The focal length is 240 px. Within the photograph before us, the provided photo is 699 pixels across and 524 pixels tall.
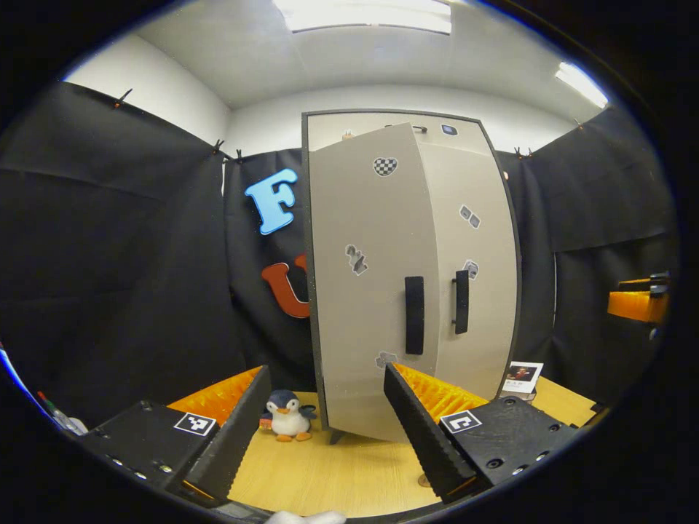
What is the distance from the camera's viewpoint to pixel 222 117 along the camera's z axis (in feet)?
3.992

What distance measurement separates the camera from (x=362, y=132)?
0.485 metres

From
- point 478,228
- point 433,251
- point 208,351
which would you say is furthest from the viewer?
point 208,351

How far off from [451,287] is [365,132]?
0.438 metres

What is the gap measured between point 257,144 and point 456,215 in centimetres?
145.0

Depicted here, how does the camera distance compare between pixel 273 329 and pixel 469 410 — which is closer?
pixel 469 410

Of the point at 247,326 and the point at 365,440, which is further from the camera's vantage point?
the point at 247,326

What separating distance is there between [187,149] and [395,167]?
0.849m

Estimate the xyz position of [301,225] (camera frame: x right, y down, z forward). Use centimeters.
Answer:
(-21.0, -18.6, 101.8)

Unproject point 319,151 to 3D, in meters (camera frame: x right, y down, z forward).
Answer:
(-0.063, -0.278, 0.467)

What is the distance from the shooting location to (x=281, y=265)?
1.012 metres

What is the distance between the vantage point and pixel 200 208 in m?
0.803

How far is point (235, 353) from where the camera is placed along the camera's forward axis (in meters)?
0.948

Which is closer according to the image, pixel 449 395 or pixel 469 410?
pixel 469 410

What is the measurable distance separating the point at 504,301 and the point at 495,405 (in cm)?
47.9

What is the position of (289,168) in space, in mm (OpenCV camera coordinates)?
(-276, -504, 1009)

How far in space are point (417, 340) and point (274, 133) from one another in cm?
158.7

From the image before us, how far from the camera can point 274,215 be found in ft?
3.309

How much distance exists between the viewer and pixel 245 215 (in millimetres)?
1000

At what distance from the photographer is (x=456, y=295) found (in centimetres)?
37.4

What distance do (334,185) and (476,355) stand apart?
509mm

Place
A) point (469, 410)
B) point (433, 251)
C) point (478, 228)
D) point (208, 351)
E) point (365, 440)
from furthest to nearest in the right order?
point (208, 351), point (365, 440), point (478, 228), point (433, 251), point (469, 410)

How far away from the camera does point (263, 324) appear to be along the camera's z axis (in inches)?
39.75
